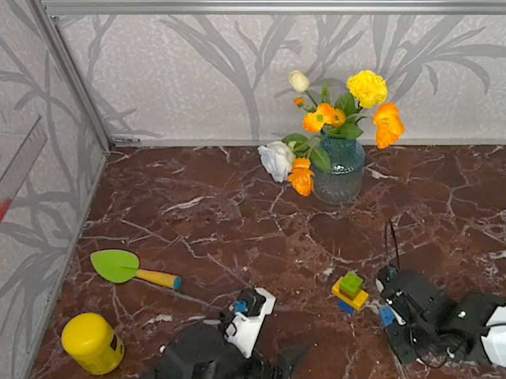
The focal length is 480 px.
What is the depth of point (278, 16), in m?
1.009
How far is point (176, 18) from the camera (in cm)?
100.3
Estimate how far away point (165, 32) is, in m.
1.035
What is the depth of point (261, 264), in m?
1.015
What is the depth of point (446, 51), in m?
1.076
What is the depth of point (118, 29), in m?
1.021
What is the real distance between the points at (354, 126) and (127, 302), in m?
0.569
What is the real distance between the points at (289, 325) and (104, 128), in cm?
70.4
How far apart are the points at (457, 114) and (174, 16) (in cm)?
71.2
